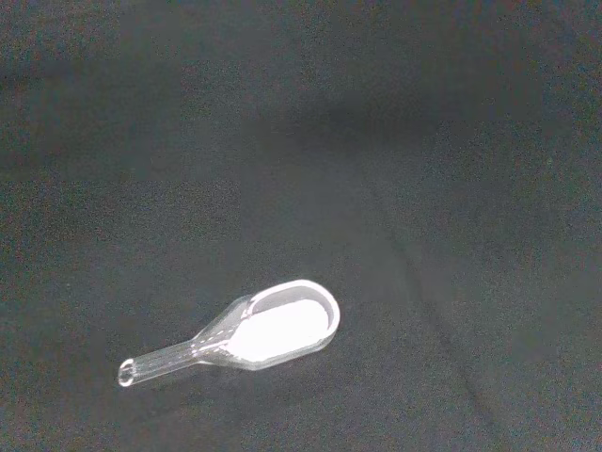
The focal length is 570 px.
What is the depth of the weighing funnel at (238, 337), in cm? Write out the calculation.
Real size ≈ 11.2 cm
Opposite edges: (116, 378), (338, 304)
Size in the image = sqrt((338 - 116)^2 + (378 - 304)^2) = 234 px
Depth = focal length * real size / size in the image = 570 * 11.2 / 234 = 27.3 cm
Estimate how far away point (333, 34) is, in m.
0.44
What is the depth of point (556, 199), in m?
0.35
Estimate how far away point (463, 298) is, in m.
0.31
